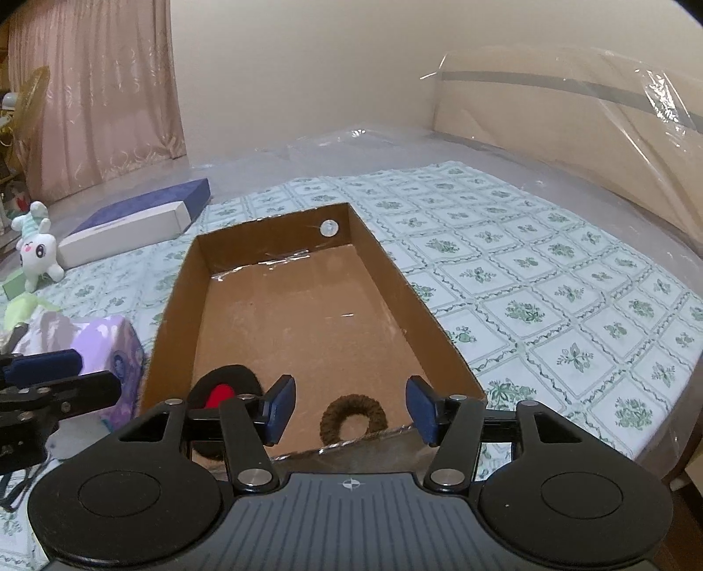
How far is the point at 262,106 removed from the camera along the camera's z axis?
1229mm

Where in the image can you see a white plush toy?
(38, 251)

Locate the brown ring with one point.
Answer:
(354, 417)

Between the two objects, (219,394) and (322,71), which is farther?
(322,71)

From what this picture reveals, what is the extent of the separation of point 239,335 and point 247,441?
27.3 centimetres

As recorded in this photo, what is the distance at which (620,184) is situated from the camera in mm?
697

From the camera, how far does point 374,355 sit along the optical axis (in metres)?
0.297

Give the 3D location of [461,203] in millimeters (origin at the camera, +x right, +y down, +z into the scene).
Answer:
(228, -206, 632)

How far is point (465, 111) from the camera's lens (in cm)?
128.3

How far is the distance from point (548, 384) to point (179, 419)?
0.299 m

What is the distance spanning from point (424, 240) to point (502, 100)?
105.3 cm

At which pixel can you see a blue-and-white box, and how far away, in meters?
(132, 220), 0.549 meters

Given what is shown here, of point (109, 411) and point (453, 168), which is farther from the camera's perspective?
point (453, 168)

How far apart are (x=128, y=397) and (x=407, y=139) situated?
135.9cm

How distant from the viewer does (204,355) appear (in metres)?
0.310

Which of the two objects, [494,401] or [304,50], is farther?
[304,50]

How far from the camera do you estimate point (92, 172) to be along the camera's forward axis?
1589mm

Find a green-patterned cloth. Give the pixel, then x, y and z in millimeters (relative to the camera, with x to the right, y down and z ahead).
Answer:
(549,286), at (271, -23, 389)

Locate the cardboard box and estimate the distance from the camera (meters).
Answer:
(396, 281), 0.302 meters

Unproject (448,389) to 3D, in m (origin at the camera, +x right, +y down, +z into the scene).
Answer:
(0.071, 0.063, 0.226)

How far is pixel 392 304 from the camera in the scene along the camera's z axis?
332 mm

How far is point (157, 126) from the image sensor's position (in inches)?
64.71
